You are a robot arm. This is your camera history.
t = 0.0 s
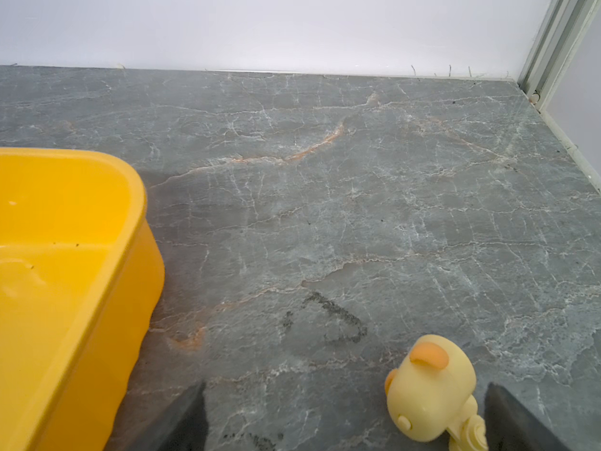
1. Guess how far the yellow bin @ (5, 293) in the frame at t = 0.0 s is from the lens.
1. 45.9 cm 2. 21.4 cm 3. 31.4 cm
2.
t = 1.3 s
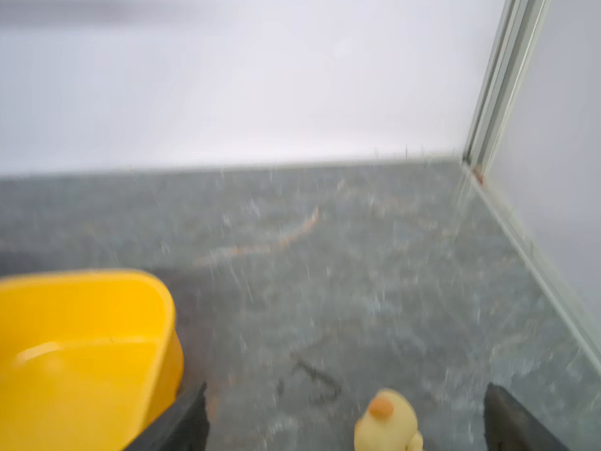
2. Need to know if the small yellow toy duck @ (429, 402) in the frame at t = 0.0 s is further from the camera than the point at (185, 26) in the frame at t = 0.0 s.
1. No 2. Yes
1.
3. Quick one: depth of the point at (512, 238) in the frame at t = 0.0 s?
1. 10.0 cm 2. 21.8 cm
2.
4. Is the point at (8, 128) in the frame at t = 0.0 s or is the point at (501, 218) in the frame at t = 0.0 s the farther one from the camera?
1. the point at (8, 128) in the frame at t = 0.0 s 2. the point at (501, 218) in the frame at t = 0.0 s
1.
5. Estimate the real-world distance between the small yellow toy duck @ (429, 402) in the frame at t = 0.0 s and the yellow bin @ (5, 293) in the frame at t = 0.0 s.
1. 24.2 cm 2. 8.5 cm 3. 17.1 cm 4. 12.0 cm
1.
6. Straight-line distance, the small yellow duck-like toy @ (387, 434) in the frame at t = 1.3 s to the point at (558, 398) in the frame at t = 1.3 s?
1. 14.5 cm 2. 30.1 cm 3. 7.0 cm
1.
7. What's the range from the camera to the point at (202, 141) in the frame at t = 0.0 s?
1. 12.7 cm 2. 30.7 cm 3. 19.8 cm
2.
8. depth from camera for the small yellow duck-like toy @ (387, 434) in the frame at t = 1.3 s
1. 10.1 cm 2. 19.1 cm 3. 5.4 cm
2.
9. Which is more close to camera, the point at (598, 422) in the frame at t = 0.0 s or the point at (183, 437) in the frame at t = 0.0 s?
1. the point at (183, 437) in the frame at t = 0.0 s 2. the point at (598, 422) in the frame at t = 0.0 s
1.
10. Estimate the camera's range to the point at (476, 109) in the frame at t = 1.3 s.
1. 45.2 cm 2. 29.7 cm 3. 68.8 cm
1.
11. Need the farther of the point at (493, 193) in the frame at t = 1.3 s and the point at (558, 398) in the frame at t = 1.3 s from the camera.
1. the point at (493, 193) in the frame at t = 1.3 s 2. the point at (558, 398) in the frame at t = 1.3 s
1.
